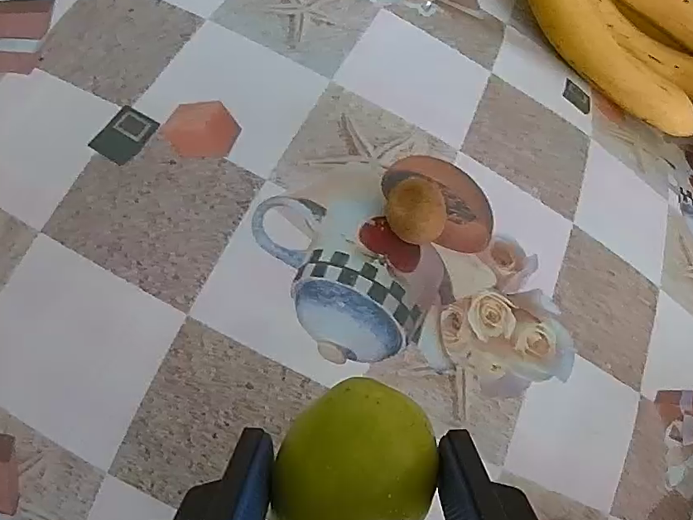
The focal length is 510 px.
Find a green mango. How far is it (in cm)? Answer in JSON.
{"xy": [353, 483], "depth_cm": 10.2}
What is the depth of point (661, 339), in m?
0.23
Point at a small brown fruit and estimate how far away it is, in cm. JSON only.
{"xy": [415, 211], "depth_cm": 18.4}
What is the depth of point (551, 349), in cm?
20.8
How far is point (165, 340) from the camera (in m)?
0.17
